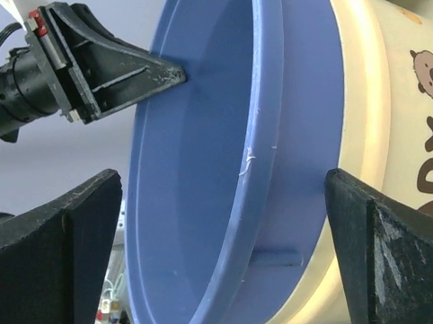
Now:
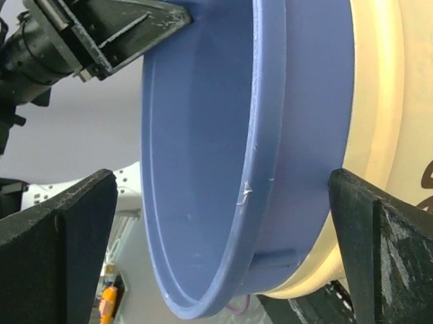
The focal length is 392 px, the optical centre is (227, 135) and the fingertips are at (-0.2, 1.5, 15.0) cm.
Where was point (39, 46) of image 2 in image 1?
[29, 82]
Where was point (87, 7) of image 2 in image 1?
[88, 52]
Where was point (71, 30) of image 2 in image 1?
[67, 71]
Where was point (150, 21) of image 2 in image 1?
[146, 74]
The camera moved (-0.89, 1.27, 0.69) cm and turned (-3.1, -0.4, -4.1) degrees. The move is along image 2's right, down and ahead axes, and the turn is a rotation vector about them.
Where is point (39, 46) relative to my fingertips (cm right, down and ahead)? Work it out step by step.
In image 1: (29, 82)
Lens distortion: small
Corrected for the turn = (29, 82) rotated by (3.1, 0.4, 4.1) degrees = (36, 46)
Disparity in x = 36 - 39 = -3 px, too small to triangulate
Estimated depth: about 32.4 cm
Right of the camera: about -15.7 cm
Down from the camera: about -7.5 cm
Offset = (right, down, depth) - fingertips = (-15.7, -7.5, 32.4) - (-0.2, 1.5, 15.0) = (-15.5, -9.0, 17.4) cm
Between the fingers? no
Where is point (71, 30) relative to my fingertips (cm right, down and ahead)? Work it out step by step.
In image 1: (67, 71)
Lens distortion: small
Corrected for the turn = (67, 71) rotated by (3.1, 0.4, 4.1) degrees = (74, 38)
Disparity in y = 38 - 30 = 8 px, too small to triangulate
Estimated depth: about 31.1 cm
Right of the camera: about -12.5 cm
Down from the camera: about -8.5 cm
Offset = (right, down, depth) - fingertips = (-12.5, -8.5, 31.1) - (-0.2, 1.5, 15.0) = (-12.3, -10.0, 16.1) cm
Between the fingers? no
